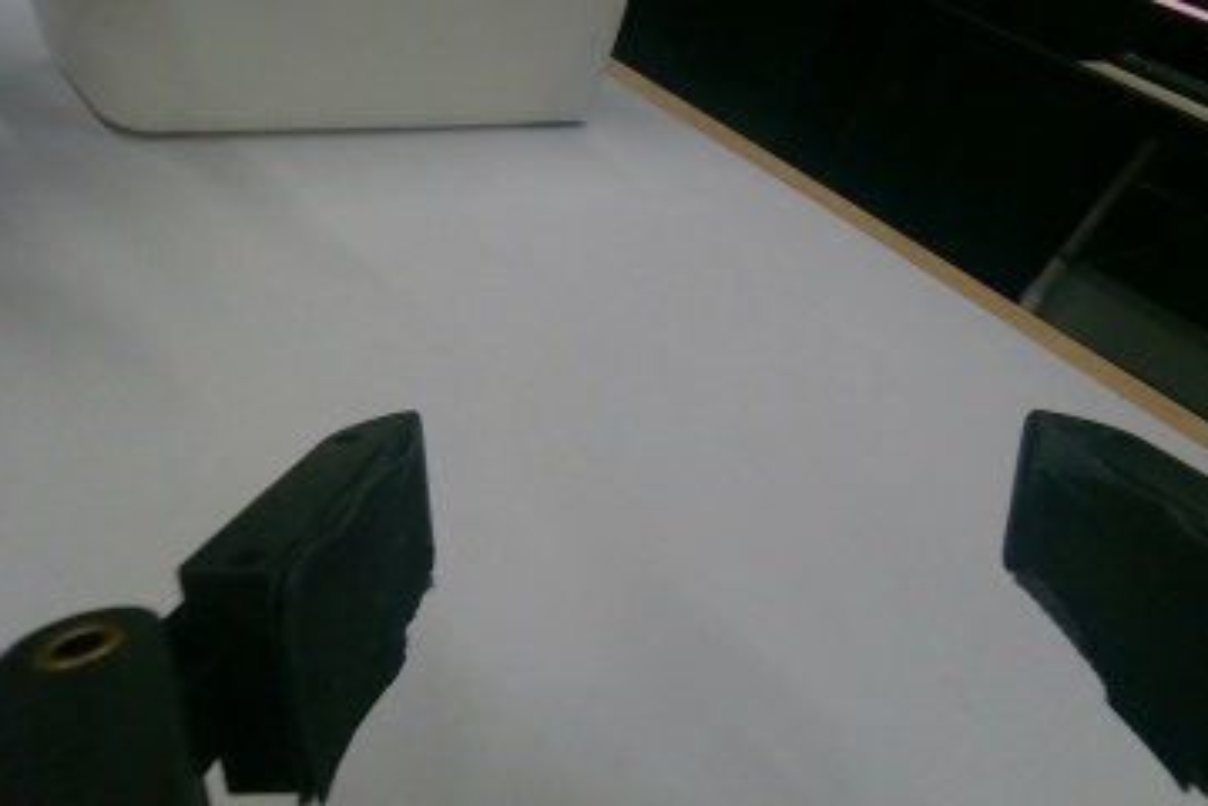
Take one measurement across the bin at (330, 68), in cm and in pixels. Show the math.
Real size ≈ 26.1 cm
Opposite edges: (62, 67), (605, 67)
Apparent size = 605 - 62 = 543 px
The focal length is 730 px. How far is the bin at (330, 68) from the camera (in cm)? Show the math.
Depth = focal length · real size / apparent size = 730 · 26.1 / 543 = 35.1 cm
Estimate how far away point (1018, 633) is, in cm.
23.5
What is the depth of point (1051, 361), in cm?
41.3
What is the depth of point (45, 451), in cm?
17.8
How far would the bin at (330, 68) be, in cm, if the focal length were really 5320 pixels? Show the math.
Depth = focal length · real size / apparent size = 5320 · 26.1 / 543 = 255.7 cm
